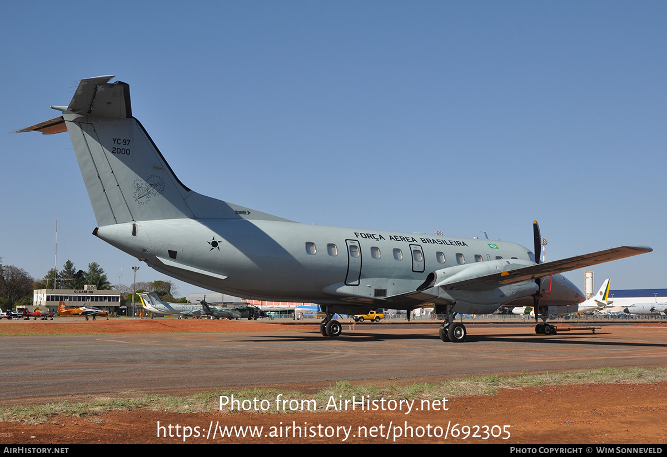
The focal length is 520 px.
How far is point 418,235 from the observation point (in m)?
24.2

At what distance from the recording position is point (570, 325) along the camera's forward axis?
48.4 m

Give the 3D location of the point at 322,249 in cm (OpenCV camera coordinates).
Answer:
(-45, 82, 2044)

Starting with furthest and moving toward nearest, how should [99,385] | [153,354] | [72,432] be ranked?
[153,354]
[99,385]
[72,432]

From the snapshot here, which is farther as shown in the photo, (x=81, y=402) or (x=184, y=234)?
(x=184, y=234)

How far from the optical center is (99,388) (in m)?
8.48

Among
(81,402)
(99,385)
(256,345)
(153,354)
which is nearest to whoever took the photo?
(81,402)

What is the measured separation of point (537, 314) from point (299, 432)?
23945 mm

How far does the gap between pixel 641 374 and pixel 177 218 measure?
14169 millimetres

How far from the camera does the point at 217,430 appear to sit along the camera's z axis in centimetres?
540

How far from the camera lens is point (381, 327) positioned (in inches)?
1606

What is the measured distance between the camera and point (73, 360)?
1330 cm

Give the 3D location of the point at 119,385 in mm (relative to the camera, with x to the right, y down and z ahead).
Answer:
(-3660, 2682, 8898)

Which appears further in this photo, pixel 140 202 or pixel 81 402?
pixel 140 202

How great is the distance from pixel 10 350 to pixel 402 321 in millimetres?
58468

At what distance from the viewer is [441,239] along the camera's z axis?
2455 cm

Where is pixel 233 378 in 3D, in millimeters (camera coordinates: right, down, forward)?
(-1885, 2830, 9844)

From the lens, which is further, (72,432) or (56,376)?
(56,376)

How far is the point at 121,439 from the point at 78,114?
14.2 metres

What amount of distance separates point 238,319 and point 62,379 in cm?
6047

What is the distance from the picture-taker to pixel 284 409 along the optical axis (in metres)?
6.55

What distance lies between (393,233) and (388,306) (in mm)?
3254

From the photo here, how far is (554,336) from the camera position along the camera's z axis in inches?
1062
